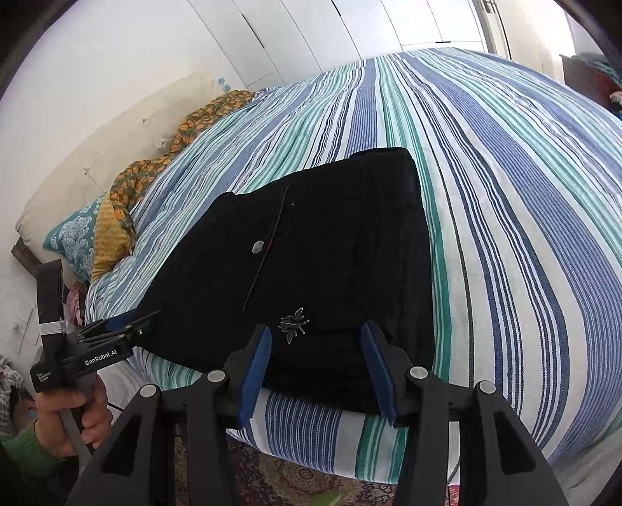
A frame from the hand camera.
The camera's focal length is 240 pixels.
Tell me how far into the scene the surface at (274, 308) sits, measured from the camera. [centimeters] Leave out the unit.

15.4

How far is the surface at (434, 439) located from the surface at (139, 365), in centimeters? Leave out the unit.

36.0

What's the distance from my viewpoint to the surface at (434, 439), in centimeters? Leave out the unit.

4.6

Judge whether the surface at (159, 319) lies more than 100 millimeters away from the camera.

Yes

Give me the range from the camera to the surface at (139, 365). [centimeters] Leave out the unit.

25.2

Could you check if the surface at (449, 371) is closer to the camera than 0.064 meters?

No

